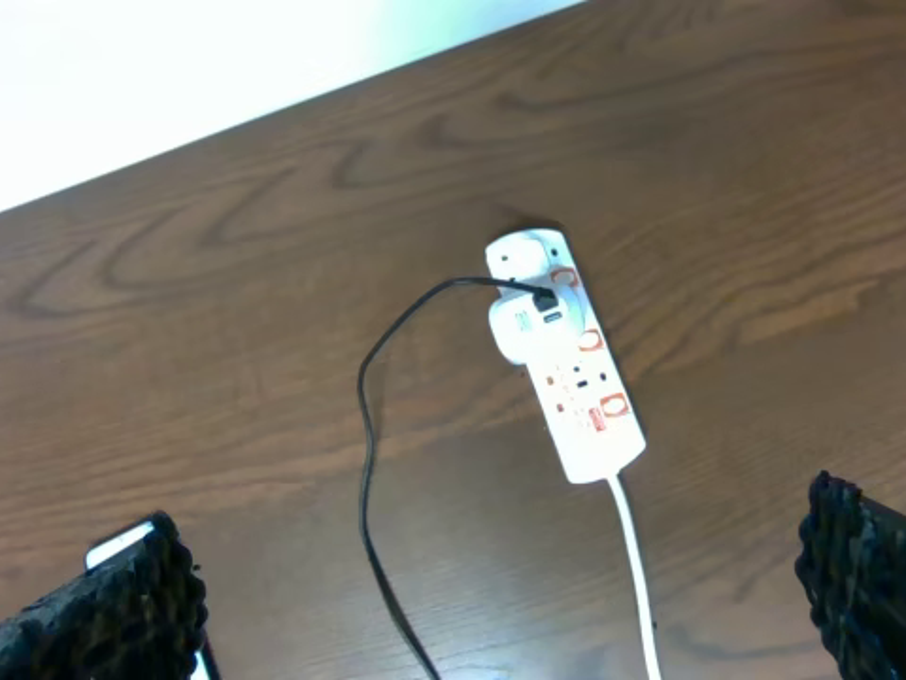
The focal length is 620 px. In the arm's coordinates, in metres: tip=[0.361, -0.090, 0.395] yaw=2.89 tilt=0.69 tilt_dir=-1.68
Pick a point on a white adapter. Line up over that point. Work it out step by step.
White adapter: pixel (548, 333)
Spot straight below the gripper: (537, 512)
Gap right in the picture ~ 0.012 m
Gap up in the picture ~ 0.128 m
Picture right, in the arm's axes = (cos(yaw), sin(yaw)) = (cos(2.89), sin(2.89)) = (-0.969, 0.249)
Picture up, in the arm's axes = (-sin(yaw), cos(yaw)) = (-0.249, -0.969)
Move = gap right * picture right + gap up * picture up = 0.012 * (-0.969, 0.249) + 0.128 * (-0.249, -0.969) = (-0.043, -0.121) m
Target = tip + move = (0.361, -0.090) + (-0.043, -0.121) = (0.318, -0.211) m
Length of the move = sqrt((-0.043)**2 + (-0.121)**2) = 0.128 m
Already lined up (within 0.02 m)? 0.128 >= 0.02, so no
